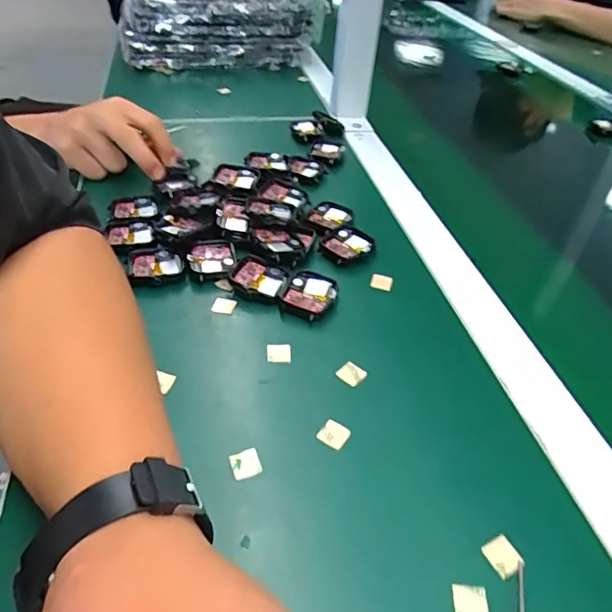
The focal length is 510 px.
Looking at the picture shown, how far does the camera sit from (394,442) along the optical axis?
0.994 ft

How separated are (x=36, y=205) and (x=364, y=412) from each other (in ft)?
0.739

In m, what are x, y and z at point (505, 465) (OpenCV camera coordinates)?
(0.114, 0.091, 0.294)

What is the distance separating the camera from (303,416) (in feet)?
1.039

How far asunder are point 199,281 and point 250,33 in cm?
56.0

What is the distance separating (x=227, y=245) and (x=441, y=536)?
27.0cm

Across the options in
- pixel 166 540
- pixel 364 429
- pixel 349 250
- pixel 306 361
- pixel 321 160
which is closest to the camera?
pixel 166 540

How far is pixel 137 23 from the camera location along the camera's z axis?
28.89 inches

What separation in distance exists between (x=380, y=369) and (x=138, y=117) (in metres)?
0.349

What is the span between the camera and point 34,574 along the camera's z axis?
197mm

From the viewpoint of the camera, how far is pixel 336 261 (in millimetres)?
426

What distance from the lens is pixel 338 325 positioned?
380 millimetres

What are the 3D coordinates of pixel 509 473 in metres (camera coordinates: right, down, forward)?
(0.115, 0.094, 0.290)

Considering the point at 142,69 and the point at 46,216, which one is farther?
the point at 142,69

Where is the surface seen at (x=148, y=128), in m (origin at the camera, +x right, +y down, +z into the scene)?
(-0.155, -0.175, 0.502)

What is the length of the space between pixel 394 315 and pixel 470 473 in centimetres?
13.6

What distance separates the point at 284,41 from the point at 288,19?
0.031 m

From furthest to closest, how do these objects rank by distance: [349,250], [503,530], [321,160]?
[321,160] > [349,250] > [503,530]

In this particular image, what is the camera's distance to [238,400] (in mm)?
328

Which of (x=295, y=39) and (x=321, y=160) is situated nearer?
(x=321, y=160)

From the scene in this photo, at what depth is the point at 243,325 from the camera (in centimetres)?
37.3

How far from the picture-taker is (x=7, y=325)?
0.875 feet
